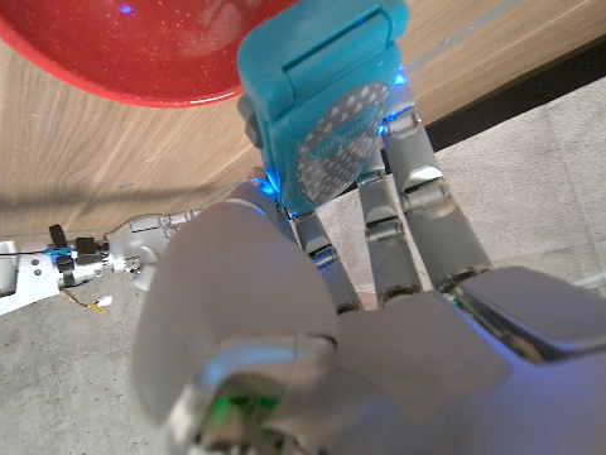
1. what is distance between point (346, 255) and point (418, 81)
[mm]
366 mm.
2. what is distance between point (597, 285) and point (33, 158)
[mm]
746 mm.
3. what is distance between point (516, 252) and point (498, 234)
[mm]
35 mm.
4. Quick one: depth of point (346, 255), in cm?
67.2 cm.
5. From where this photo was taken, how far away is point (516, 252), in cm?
48.8 cm.
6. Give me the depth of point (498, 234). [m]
0.500 m.
